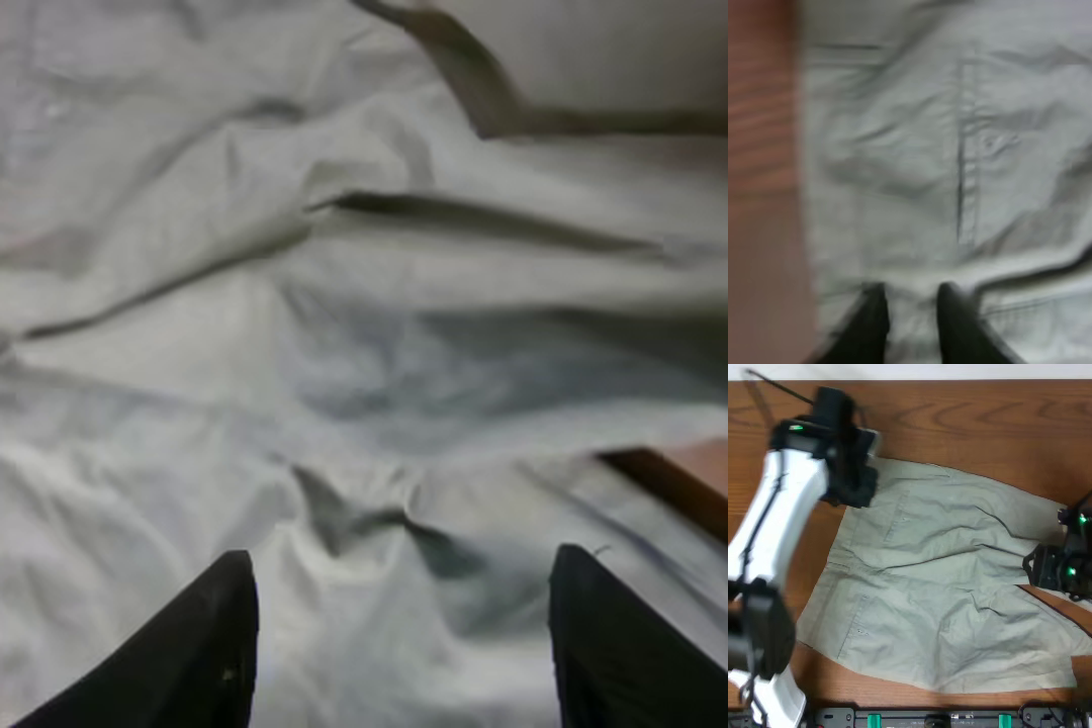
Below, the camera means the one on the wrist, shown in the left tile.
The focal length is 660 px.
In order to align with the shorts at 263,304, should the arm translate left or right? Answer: left
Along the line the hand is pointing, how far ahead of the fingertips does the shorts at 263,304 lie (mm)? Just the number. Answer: 198
